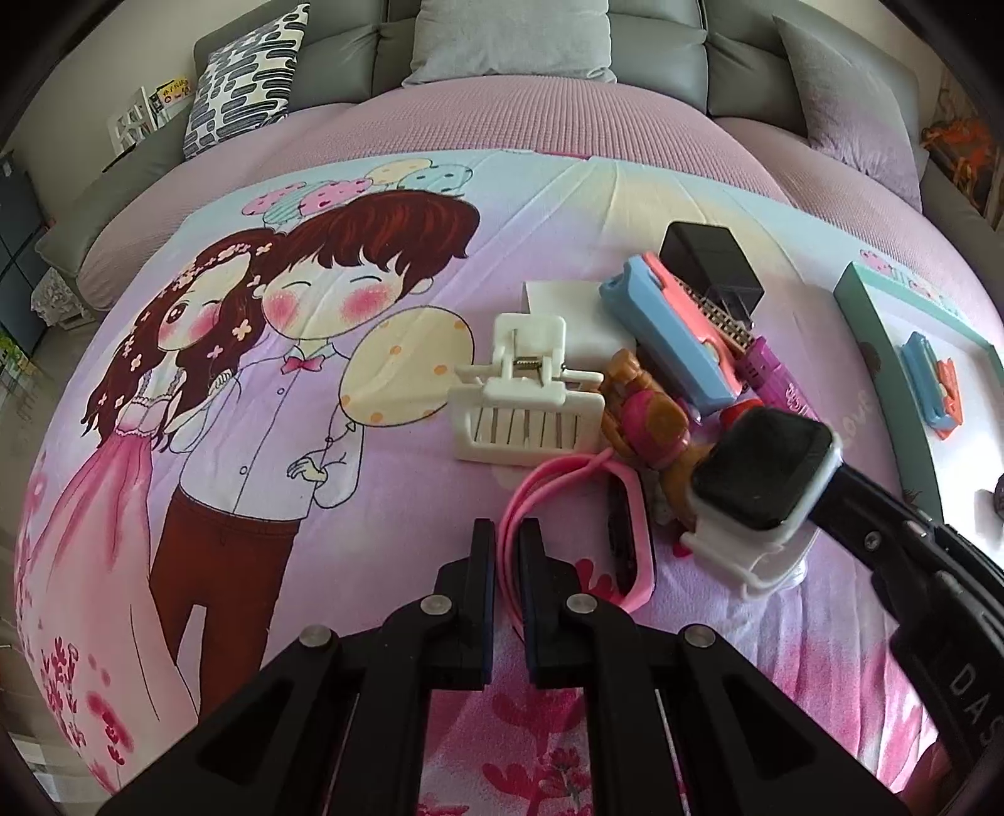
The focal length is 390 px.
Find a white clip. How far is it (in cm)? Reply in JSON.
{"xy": [514, 409], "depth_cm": 12.7}
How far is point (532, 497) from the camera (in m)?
0.125
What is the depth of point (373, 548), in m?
0.129
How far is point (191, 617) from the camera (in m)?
0.111
